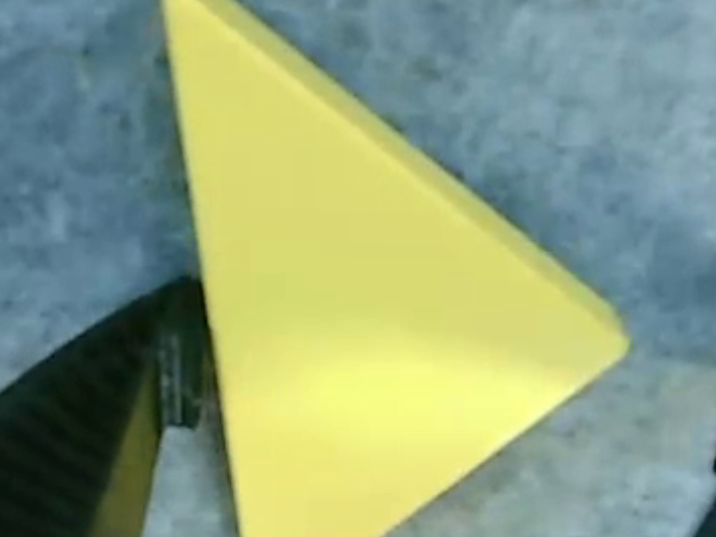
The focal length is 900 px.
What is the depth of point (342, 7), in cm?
9.8
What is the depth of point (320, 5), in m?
0.098
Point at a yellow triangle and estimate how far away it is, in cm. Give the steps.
Location: (397, 330)
Edges: (206, 293), (532, 245)
Apparent span = sqrt((532 - 206)^2 + (293 - 245)^2) = 330 px
Actual span ≈ 3.8 cm
Distance = focal length * actual span / apparent span = 900 * 3.8 / 330 = 10.4 cm
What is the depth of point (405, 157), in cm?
10.0
